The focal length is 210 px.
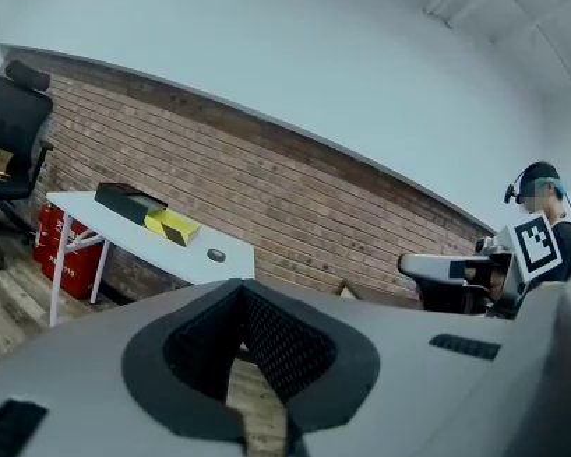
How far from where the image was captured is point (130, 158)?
98.1 cm

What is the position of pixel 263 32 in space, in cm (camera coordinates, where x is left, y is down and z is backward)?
(7.2, -105.5, -84.0)

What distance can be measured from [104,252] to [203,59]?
4.100 ft

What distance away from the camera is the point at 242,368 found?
1.309 m

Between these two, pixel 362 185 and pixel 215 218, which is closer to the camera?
pixel 215 218

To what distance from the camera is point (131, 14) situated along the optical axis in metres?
0.650

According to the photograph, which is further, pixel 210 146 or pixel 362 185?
pixel 362 185

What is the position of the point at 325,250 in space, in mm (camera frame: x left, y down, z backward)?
(-235, 132, -1272)

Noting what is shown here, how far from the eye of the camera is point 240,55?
2.794 ft

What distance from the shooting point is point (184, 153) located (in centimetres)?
103.5

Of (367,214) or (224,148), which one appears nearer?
(224,148)

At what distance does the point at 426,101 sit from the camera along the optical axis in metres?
1.074

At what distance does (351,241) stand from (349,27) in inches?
50.47

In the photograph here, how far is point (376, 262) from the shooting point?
4.411 feet

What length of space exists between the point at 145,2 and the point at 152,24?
243 mm

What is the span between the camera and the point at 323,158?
117.3 cm

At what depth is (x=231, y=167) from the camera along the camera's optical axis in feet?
3.594

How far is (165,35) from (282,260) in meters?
1.500

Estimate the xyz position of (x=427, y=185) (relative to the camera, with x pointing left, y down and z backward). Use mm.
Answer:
(-860, -218, -1180)

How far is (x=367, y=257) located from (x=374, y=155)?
60.9 cm

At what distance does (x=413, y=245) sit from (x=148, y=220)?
5.018 feet
